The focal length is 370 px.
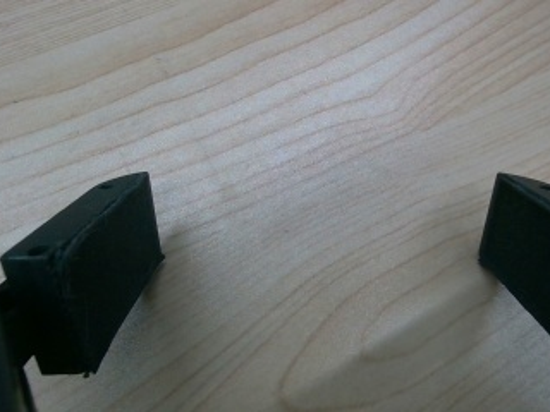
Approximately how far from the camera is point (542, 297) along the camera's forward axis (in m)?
0.07

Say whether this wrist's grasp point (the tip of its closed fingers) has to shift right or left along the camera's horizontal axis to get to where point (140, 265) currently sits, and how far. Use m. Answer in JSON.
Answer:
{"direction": "left", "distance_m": 0.042}

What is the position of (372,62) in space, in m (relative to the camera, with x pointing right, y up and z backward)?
(0.034, 0.050, -0.127)

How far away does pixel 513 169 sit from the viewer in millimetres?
110

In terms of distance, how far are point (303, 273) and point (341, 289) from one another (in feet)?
0.04

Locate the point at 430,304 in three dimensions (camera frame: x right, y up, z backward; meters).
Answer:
(0.041, -0.026, -0.096)

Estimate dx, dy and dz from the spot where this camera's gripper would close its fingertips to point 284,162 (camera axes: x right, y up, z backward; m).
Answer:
(-0.008, 0.009, -0.006)

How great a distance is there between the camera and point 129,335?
0.317ft

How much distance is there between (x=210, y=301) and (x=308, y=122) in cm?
6.2

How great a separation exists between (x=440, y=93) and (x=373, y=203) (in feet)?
0.16

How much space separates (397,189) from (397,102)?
0.105 ft

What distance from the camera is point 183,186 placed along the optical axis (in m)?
0.11

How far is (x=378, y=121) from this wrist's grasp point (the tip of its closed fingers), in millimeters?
34

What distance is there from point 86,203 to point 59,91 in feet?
0.23

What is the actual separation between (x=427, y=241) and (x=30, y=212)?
0.371 ft

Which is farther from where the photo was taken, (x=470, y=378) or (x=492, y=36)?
(x=492, y=36)

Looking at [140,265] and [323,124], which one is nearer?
[140,265]

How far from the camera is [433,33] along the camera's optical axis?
0.13 metres

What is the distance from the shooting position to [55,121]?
4.78 inches

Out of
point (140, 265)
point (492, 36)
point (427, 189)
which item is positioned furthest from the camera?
point (492, 36)

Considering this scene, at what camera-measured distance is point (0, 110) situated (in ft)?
0.41

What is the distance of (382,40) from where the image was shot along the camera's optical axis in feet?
0.43

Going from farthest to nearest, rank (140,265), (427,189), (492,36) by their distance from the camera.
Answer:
1. (492,36)
2. (427,189)
3. (140,265)

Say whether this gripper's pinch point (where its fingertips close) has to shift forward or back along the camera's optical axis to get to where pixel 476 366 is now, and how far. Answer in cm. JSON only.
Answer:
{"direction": "back", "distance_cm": 1.7}

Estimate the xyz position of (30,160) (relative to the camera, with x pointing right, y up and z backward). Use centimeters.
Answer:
(-7.4, 1.4, -11.7)

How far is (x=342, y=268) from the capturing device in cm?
10.1
